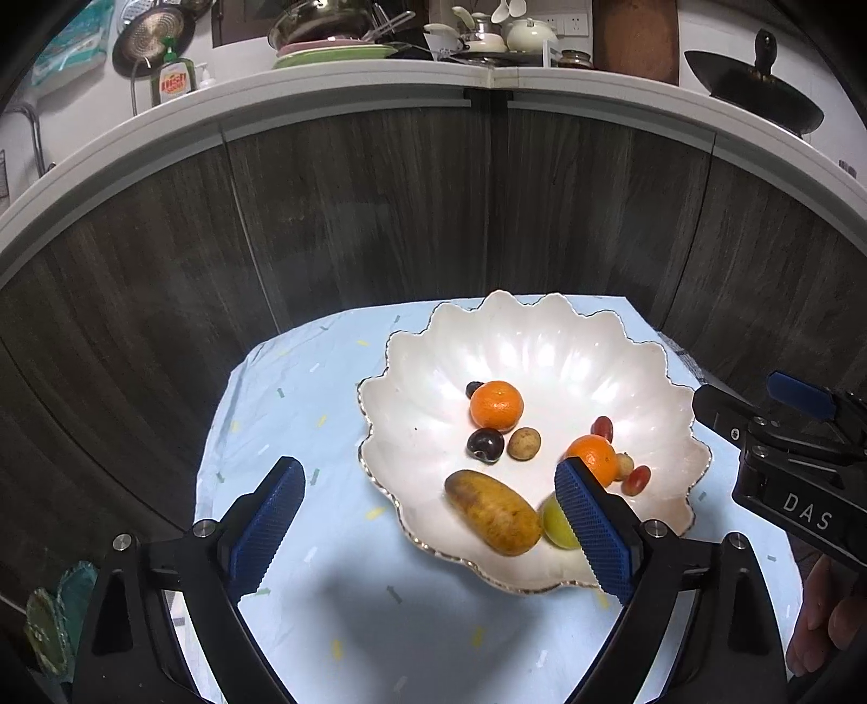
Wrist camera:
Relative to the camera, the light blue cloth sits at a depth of 0.313 m.
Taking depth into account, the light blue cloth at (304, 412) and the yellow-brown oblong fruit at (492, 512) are 0.209 m apart.
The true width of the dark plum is 0.029 m.
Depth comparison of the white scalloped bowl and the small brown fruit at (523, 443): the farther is the white scalloped bowl.
